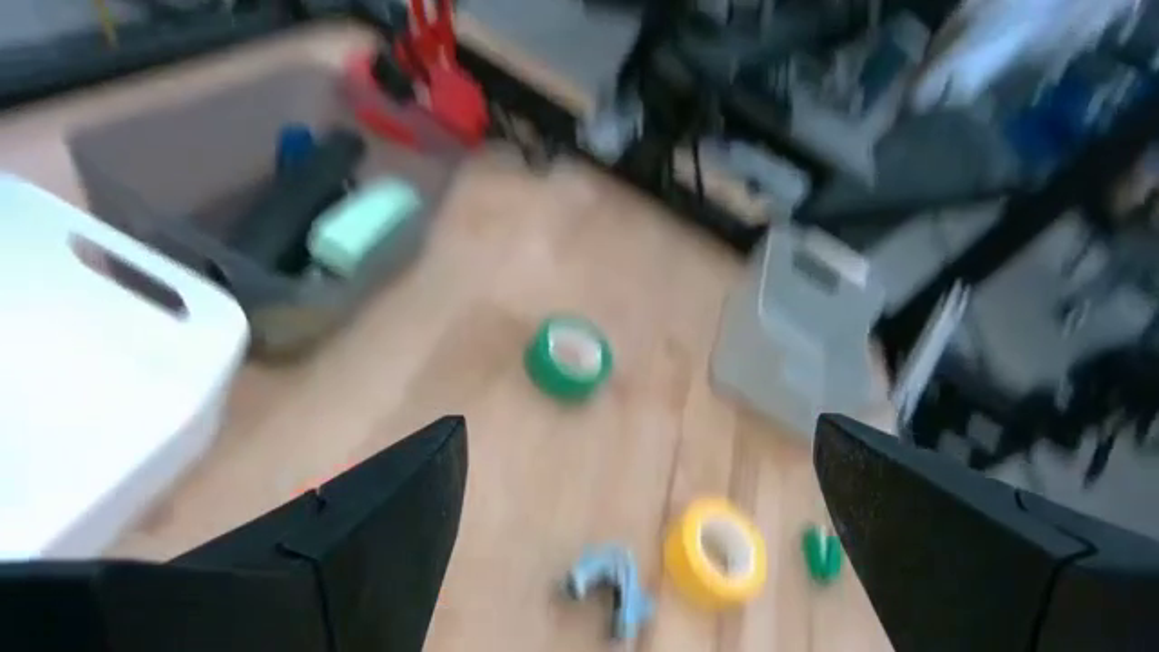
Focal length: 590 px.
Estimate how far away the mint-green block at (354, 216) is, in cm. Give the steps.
Actual size ~ 3.8 cm
Edges: (339, 201), (380, 242)
Size in the image = sqrt((380 - 339)**2 + (242 - 201)**2) = 58 px
Distance from the camera = focal length * actual size / size in the image = 590 * 3.8 / 58 = 38.7 cm
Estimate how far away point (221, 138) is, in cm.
37.3
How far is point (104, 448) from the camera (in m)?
0.270
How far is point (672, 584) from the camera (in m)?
0.360
